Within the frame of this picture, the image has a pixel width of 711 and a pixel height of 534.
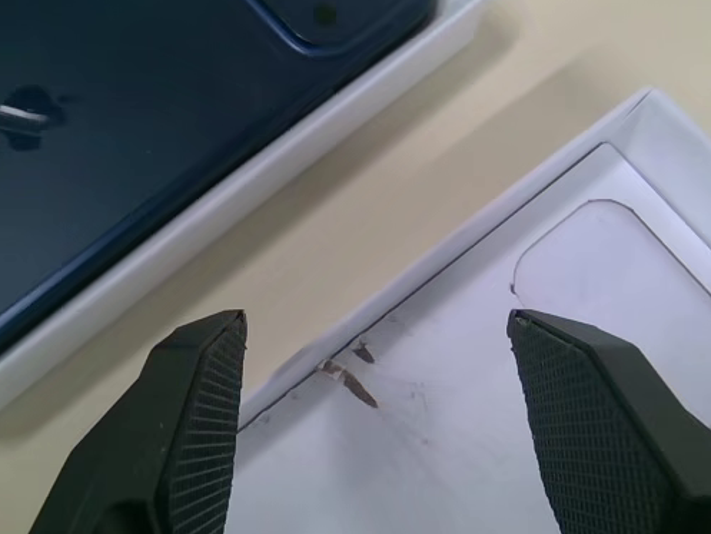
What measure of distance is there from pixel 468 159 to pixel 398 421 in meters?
0.069

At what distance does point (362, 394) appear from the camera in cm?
13.4

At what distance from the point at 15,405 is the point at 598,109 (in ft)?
0.539

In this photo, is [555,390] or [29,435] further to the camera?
[29,435]

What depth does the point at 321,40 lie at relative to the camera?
5.66 inches

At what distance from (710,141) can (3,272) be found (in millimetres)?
166

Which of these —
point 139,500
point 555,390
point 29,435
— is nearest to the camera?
point 139,500

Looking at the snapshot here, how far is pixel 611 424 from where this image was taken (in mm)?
70

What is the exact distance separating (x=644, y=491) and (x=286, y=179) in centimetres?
10.7

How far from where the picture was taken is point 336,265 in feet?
0.456

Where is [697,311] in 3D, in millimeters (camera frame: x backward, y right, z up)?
(-145, 86, -11)

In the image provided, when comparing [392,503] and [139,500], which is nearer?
[139,500]

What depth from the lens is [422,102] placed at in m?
0.153

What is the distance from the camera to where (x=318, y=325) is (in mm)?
136

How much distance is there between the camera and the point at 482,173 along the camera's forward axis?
14.9 centimetres

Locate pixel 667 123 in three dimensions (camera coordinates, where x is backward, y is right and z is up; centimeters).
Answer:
(-14.2, 7.6, 3.5)

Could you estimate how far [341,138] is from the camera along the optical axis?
149mm

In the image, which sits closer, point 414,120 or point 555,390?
point 555,390

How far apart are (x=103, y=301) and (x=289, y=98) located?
0.066m

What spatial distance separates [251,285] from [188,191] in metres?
0.027

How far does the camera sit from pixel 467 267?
0.146 meters

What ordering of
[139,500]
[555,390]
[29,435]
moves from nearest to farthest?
[139,500], [555,390], [29,435]

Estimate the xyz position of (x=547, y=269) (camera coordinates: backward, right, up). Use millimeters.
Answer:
(-147, 49, -1)
